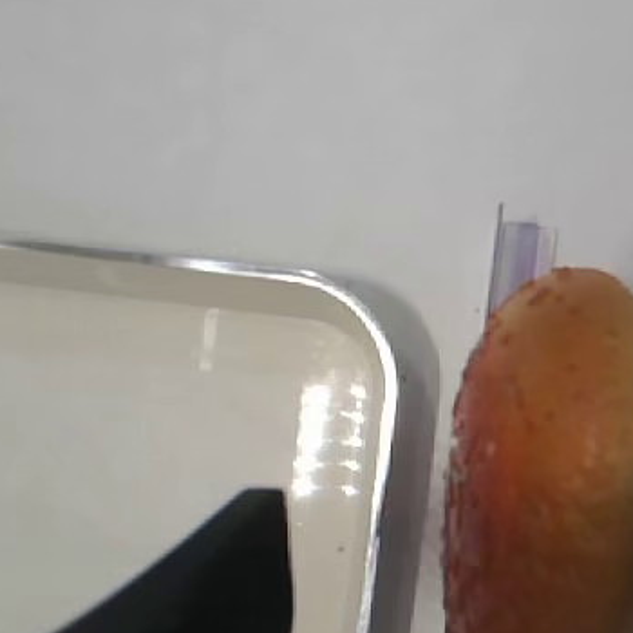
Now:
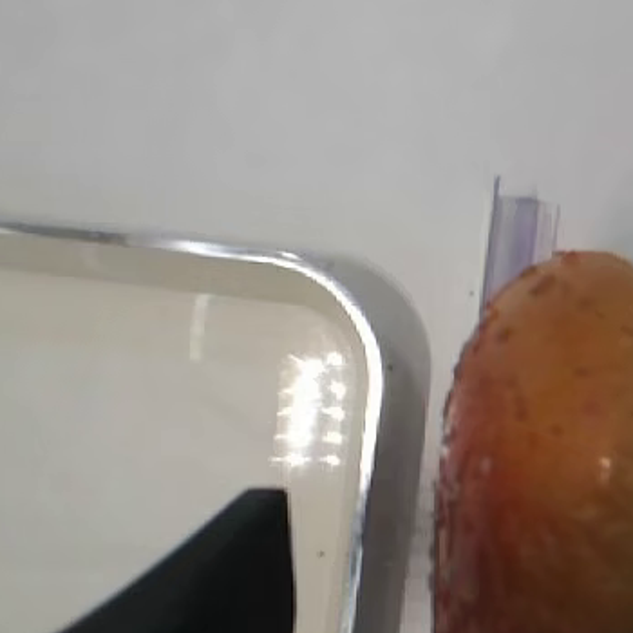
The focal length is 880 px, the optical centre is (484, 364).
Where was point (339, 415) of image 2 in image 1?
[357, 419]
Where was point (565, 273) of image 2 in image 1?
[558, 286]
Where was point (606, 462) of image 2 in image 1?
[592, 442]
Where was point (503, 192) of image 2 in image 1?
[506, 218]
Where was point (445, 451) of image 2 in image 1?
[455, 442]
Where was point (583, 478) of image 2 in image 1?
[572, 456]
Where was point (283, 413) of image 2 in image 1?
[301, 419]
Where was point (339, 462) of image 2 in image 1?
[356, 462]
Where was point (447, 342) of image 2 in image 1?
[455, 354]
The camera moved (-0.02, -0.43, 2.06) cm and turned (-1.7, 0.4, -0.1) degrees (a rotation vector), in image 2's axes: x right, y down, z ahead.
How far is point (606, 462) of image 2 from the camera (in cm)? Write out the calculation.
In image 1: (592, 442)
Lens distortion: small
Without the rotation = (592, 442) rotated by (1.7, -0.4, 0.1) degrees = (585, 416)
Parallax in y = 416 - 462 = -46 px
Pixels from centre = 416 - 364 = 52 px
Depth = (focal length × move down - pixels from centre × move ahead) / parallax = (880 × (-0.43) - 52 × 2.06) / (-46) = (-378.4 - 107.12) / (-46) = -485.52 / (-46) = 10.6 cm
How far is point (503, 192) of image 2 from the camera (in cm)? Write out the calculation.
In image 1: (506, 218)
Lens distortion: small
Without the rotation = (506, 218) rotated by (1.7, -0.4, 0.1) degrees = (500, 191)
Parallax in x = 500 - 503 = -3 px, too small to triangulate
Estimated depth ≈ 22.0 cm
